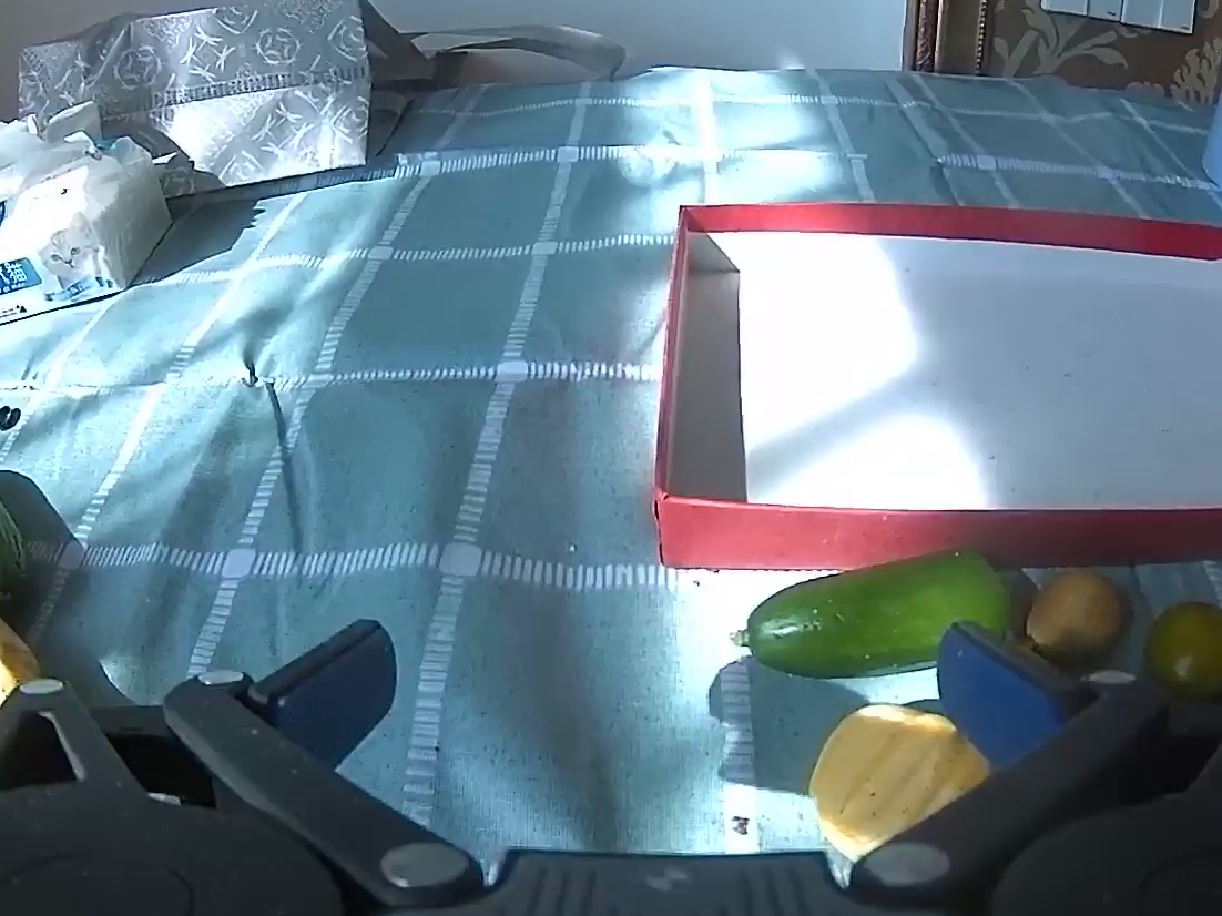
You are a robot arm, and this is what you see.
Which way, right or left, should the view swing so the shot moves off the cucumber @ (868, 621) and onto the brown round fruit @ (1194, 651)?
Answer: Right.
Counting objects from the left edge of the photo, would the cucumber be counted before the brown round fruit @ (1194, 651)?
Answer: Yes.
